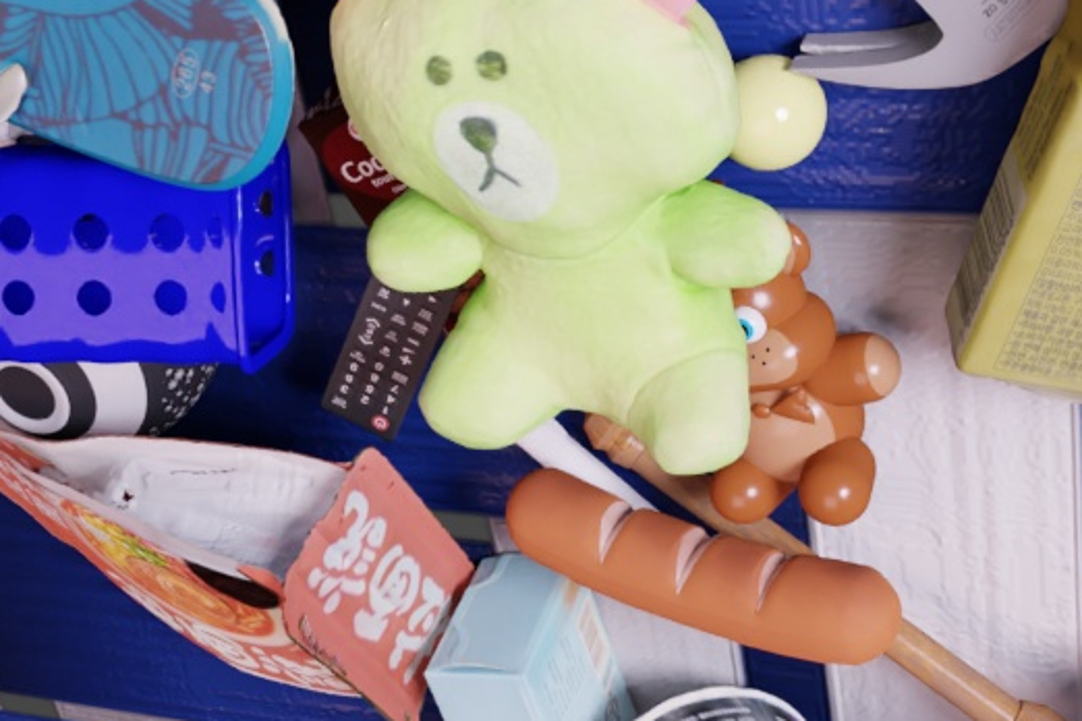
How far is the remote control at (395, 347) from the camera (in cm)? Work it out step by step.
Edge pixels: (458, 286), (382, 437)
True size parallel to the image plane ≈ 6.5 cm
Apparent size = √((458 − 382)² + (437 − 286)²) = 169 px
Focal length ≈ 1900 px
Distance from the camera = focal length × true size ÷ apparent size = 1900 × 6.5 ÷ 169 = 73.1 cm
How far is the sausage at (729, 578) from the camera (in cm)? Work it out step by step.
Edge pixels: (505, 513), (896, 635)
True size parallel to the image plane ≈ 15.8 cm
Apparent size = √((896 − 505)² + (635 − 513)²) = 410 px
Distance from the camera = focal length × true size ÷ apparent size = 1900 × 15.8 ÷ 410 = 73.2 cm
